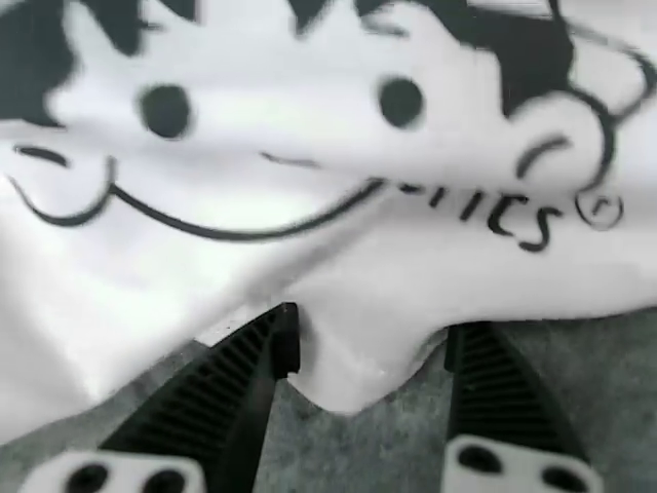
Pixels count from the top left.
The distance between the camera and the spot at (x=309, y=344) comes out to 5.0 inches.
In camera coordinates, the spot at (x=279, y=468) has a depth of 5.3 inches.
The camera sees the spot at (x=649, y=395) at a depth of 5.4 inches.
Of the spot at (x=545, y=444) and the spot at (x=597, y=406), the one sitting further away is the spot at (x=597, y=406).
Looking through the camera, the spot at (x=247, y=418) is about 3.7 inches away.
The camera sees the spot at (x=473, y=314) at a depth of 4.7 inches.
